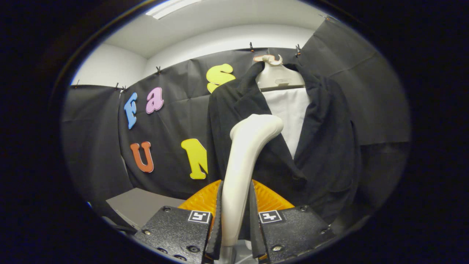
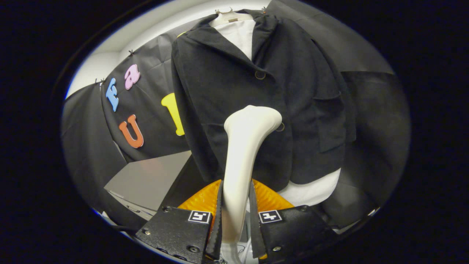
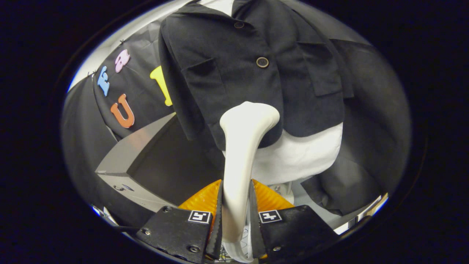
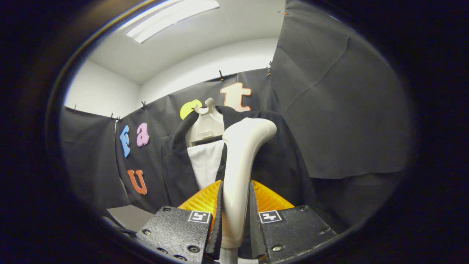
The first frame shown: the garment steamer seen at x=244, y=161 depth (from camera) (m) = 0.135
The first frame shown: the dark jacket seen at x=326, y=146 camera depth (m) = 0.210
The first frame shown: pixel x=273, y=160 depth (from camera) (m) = 0.231
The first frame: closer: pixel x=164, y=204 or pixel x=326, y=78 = pixel x=326, y=78
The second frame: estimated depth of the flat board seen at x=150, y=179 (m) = 0.269
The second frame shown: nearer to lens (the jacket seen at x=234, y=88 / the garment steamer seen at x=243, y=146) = garment steamer
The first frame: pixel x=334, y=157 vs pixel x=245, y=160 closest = pixel x=245, y=160
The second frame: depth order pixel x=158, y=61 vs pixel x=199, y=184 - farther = pixel x=158, y=61
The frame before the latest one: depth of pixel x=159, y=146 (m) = 0.240
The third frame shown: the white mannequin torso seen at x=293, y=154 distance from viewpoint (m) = 0.282
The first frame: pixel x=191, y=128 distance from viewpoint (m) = 0.690
